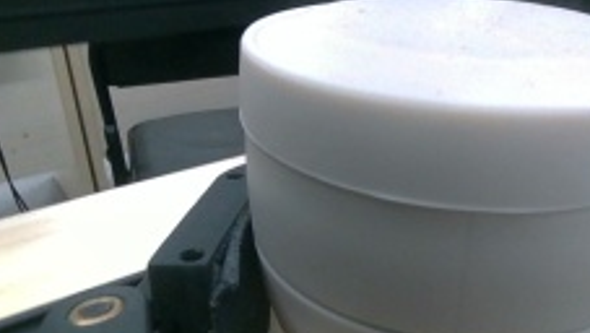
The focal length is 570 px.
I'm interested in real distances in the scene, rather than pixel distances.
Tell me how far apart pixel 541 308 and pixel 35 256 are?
1.516ft

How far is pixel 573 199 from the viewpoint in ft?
0.181

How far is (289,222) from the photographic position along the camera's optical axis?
0.224ft

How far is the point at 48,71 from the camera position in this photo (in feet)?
4.830

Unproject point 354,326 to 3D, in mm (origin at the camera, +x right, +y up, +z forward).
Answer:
(7, -19, 67)

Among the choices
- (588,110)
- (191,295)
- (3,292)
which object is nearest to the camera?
(588,110)

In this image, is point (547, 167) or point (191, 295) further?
point (191, 295)

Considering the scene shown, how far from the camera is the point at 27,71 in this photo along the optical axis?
1.448 m

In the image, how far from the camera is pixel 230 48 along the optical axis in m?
1.033

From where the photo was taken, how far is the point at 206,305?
0.074m

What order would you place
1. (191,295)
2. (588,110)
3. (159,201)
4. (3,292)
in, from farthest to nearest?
1. (159,201)
2. (3,292)
3. (191,295)
4. (588,110)

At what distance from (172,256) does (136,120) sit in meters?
1.594

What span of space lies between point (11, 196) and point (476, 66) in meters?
1.538

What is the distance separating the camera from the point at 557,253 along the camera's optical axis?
5.7 centimetres

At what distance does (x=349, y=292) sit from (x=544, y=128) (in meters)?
0.029

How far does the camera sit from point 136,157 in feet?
4.143

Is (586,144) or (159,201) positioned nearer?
(586,144)

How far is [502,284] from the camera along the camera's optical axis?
0.059m

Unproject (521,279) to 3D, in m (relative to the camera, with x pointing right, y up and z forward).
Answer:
(0.024, -0.012, 0.058)

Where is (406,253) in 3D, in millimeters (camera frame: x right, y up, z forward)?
(12, -9, 60)

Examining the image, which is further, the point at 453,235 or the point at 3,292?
the point at 3,292

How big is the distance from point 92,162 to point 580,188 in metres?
1.623
